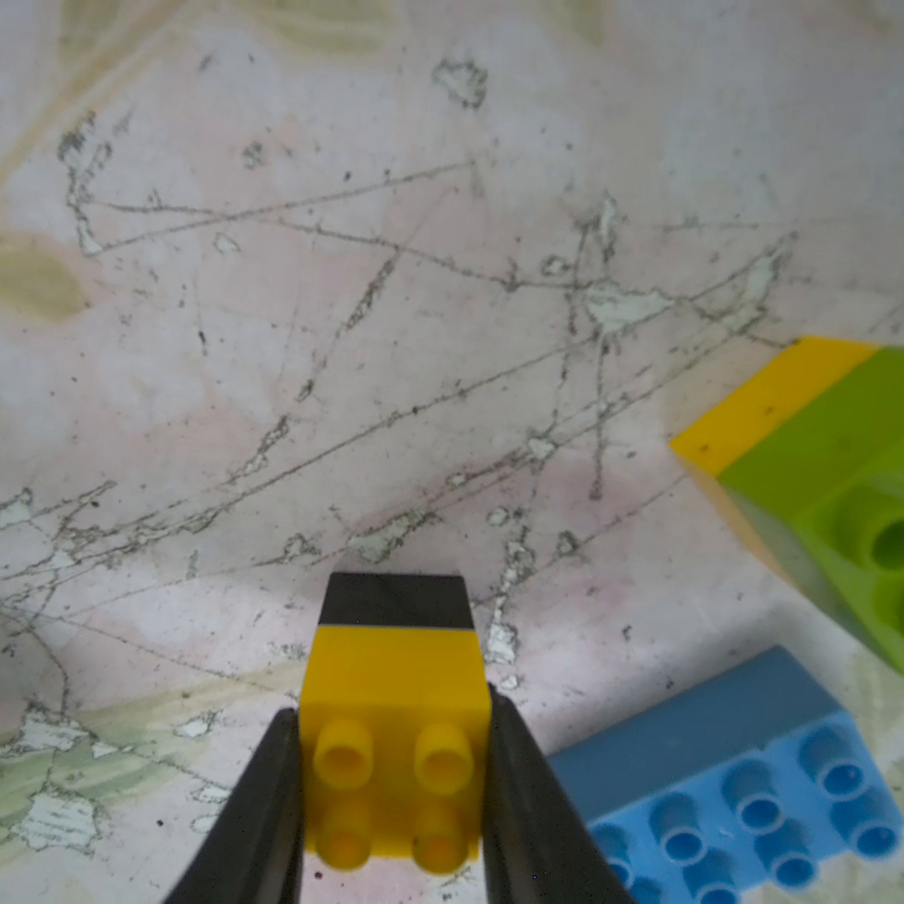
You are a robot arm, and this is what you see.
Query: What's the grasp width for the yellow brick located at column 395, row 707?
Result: 1.2 inches.
